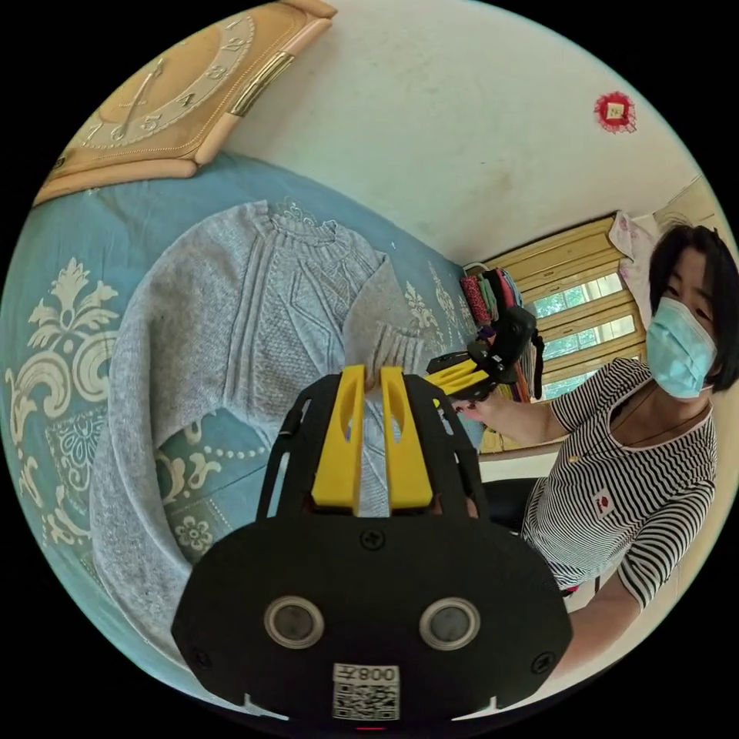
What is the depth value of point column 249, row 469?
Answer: I'd estimate 185 millimetres.
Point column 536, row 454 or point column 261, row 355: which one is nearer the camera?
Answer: Point column 261, row 355 is the nearer one.
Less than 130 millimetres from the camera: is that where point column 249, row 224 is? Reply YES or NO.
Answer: NO
